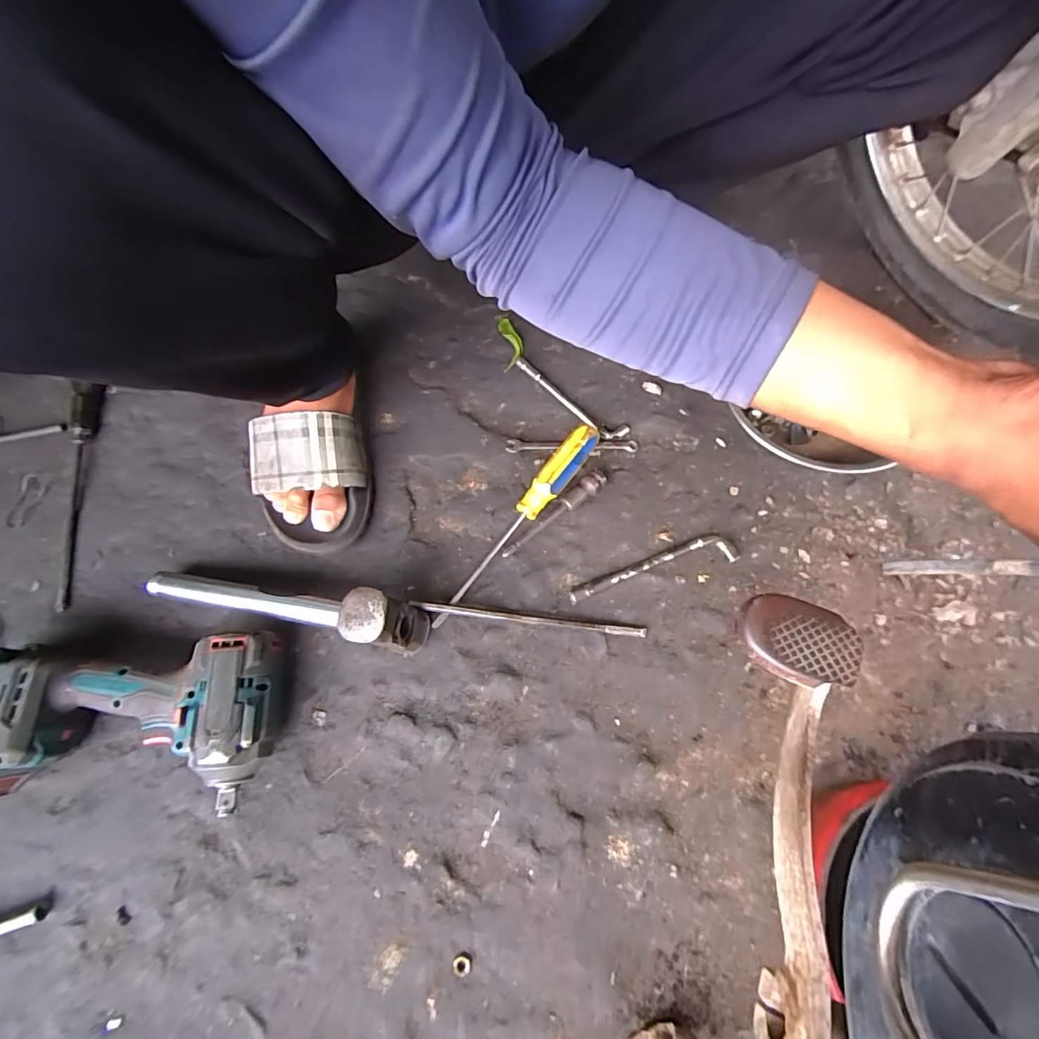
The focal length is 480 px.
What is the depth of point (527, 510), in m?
0.46
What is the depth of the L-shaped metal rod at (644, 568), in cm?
47.3
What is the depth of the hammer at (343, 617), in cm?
44.4
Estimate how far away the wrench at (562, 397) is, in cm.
55.5
